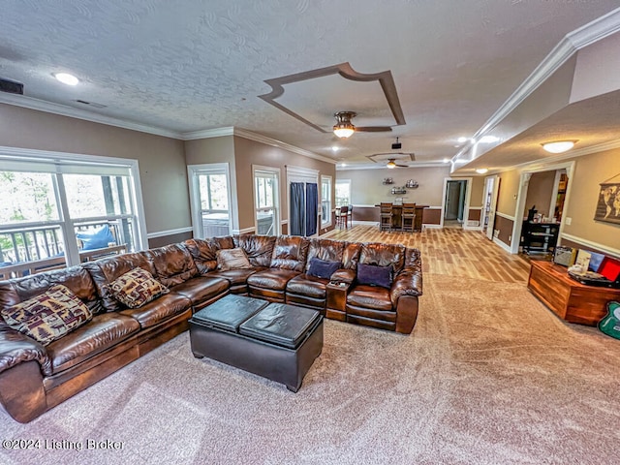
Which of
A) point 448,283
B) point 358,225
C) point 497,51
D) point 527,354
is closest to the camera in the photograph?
point 497,51

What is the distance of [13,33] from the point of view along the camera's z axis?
1693 mm

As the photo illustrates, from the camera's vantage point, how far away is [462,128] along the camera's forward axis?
4254 millimetres

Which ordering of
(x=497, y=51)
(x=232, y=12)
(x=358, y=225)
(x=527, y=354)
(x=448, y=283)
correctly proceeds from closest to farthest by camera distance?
(x=232, y=12) → (x=497, y=51) → (x=527, y=354) → (x=448, y=283) → (x=358, y=225)

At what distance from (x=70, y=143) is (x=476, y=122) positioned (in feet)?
19.1

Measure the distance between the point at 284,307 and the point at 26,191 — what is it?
3.54m

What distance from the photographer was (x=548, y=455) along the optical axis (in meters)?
1.54

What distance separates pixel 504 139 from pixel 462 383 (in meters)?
2.95

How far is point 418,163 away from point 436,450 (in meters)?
9.92

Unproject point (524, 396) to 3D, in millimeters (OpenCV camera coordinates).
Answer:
(1690, 1293, 1982)

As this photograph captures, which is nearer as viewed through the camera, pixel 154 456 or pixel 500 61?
pixel 154 456

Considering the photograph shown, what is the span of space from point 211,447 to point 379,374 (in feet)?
4.58

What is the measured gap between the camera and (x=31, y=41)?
1.78 metres

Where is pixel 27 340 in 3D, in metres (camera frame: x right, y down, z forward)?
(-2.09, 0.80, 1.87)

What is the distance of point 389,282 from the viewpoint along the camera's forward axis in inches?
125

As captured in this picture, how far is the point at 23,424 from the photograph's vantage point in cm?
176

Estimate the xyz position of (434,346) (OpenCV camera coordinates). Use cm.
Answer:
(130, 119, 264)

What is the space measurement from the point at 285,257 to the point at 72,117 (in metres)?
3.43

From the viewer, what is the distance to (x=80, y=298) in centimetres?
250

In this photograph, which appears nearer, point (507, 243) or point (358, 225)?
point (507, 243)

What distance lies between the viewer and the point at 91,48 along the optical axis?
74.5 inches

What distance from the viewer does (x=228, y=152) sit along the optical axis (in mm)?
4477

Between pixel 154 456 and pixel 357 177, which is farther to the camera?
pixel 357 177
